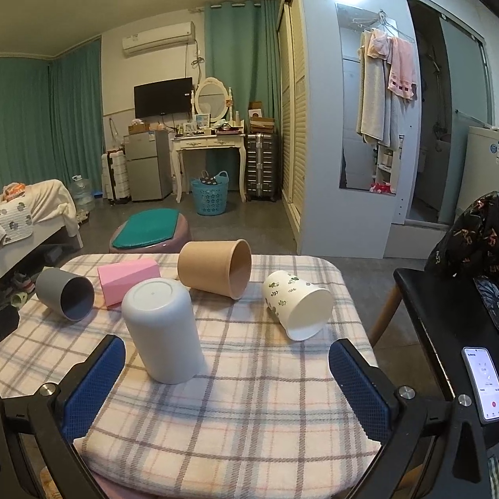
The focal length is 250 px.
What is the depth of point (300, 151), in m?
1.49
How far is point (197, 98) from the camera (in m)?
2.23
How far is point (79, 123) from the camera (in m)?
2.56
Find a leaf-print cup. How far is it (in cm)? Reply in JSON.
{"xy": [302, 305], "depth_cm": 26.2}
